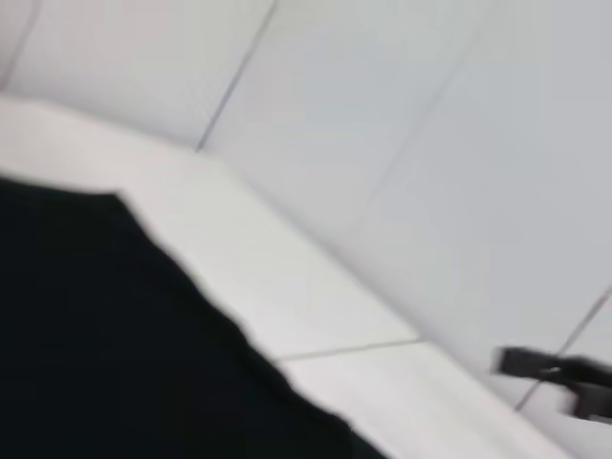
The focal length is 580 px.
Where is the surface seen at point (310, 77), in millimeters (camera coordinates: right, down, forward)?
(20, -283, 1065)

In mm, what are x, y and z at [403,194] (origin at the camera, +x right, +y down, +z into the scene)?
(171, -64, 966)

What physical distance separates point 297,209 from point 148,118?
0.330 meters

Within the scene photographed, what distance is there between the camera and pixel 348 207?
1.017 meters

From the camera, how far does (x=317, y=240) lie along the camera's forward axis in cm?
104.7

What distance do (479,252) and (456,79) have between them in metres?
0.276

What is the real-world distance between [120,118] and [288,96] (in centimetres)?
30.7

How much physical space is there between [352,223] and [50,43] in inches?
22.11

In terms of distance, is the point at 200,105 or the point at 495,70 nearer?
the point at 495,70

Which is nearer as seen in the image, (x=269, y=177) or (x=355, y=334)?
(x=355, y=334)

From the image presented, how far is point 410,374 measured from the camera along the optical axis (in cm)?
78.8

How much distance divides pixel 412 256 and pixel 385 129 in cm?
22.0

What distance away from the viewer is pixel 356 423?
0.591 m

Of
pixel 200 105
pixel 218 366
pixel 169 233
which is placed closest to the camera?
pixel 218 366

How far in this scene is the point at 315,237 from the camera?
104.9cm

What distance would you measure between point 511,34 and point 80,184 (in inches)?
26.06

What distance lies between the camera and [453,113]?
36.50 inches

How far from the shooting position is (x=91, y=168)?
0.848 m

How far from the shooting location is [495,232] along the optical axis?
88.6 centimetres

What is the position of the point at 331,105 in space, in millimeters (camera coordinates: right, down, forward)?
(57, -228, 1041)

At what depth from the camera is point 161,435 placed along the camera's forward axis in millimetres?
419

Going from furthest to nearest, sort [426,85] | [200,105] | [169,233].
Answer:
1. [200,105]
2. [426,85]
3. [169,233]
